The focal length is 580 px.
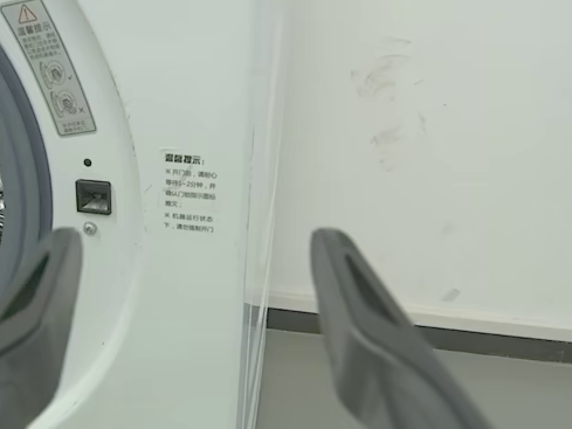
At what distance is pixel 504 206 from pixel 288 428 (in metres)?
0.473

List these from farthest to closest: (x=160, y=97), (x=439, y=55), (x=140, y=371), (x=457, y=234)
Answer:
1. (x=457, y=234)
2. (x=439, y=55)
3. (x=140, y=371)
4. (x=160, y=97)

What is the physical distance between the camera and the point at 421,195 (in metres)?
0.958

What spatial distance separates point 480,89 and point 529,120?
0.282 feet

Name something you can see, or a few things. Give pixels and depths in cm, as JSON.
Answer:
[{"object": "white wall", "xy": [495, 33], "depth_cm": 86.3}]

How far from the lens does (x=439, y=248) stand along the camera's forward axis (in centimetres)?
98.9

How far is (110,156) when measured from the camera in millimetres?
340

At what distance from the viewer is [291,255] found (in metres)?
1.002

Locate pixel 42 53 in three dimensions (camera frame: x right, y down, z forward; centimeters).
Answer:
(-14.1, -9.4, 31.8)

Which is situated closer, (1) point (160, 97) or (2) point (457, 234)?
(1) point (160, 97)

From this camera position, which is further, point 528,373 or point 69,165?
point 528,373

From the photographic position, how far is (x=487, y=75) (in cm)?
88.5

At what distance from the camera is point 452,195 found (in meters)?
0.956

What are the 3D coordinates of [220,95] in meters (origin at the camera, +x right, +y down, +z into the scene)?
(-0.035, -0.063, 0.304)

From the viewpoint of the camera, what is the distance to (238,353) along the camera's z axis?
1.217 ft

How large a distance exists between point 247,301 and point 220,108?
130mm

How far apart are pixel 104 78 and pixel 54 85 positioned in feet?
0.111

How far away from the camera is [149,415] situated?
1.299 ft
